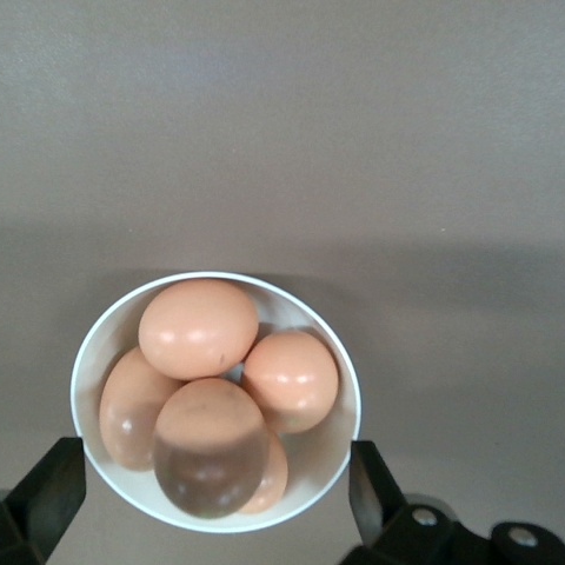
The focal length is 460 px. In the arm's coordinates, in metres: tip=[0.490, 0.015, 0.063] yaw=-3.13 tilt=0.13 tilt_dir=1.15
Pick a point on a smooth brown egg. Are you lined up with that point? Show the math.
Smooth brown egg: pixel (210, 430)
Going straight down, the gripper lands at: (221, 450)
Offset right in the image ≈ -0.004 m
Offset up in the image ≈ 0.008 m
Image right, in the arm's axes = (cos(yaw), sin(yaw)) = (cos(-3.13), sin(-3.13)) = (-1.000, -0.012)
Image up, in the arm's axes = (-sin(yaw), cos(yaw)) = (0.012, -1.000)
Move = offset right × image right + offset up × image up = -0.004 × (-1.000, -0.012) + 0.008 × (0.012, -1.000) = (0.004, -0.008) m
Goal = tip + move = (0.490, 0.015) + (0.004, -0.008) = (0.494, 0.007) m
Distance to move = √(0.004² + (-0.008)²) = 0.009 m
Lined up (within 0.02 m)? 0.009 < 0.02, so yes
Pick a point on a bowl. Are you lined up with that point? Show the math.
Bowl: pixel (320, 450)
Going straight down, the gripper lands at: (221, 450)
Offset right in the image ≈ 0.040 m
Offset up in the image ≈ -0.022 m
Image right, in the arm's axes = (cos(yaw), sin(yaw)) = (cos(-3.13), sin(-3.13)) = (-1.000, -0.012)
Image up, in the arm's axes = (-sin(yaw), cos(yaw)) = (0.012, -1.000)
Move = offset right × image right + offset up × image up = 0.040 × (-1.000, -0.012) + (-0.022) × (0.012, -1.000) = (-0.040, 0.022) m
Goal = tip + move = (0.490, 0.015) + (-0.040, 0.022) = (0.450, 0.037) m
Distance to move = √((-0.040)² + 0.022²) = 0.046 m
Lined up (within 0.02 m)? 0.046 ≥ 0.02, so no
